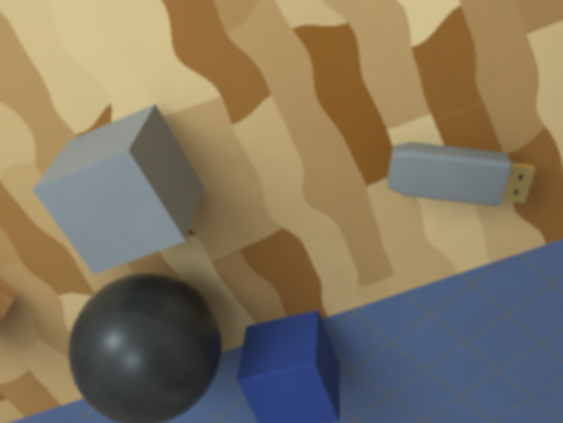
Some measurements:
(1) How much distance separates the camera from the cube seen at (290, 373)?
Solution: 26.9 cm.
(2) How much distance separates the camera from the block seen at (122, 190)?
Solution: 22.6 cm.
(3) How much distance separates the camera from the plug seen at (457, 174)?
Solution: 24.3 cm.
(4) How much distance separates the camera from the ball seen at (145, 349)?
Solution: 24.4 cm.
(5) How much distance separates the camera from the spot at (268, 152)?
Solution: 25.6 cm.
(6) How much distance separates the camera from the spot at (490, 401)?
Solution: 31.3 cm.
